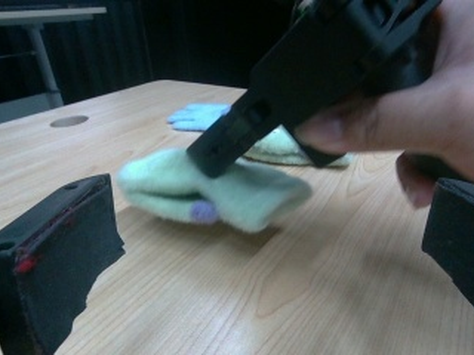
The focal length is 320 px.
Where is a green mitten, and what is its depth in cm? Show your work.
Pixel: (252, 195)
Edge pixels: (119, 174), (297, 206)
Size in pixels = √((297 - 119)² + (206 - 174)²) = 181 px
Physical size ≈ 11.1 cm
Depth = focal length × physical size / size in pixels = 320 × 11.1 / 181 = 19.6 cm
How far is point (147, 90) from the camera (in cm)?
58.2
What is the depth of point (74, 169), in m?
0.309
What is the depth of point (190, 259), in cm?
19.3
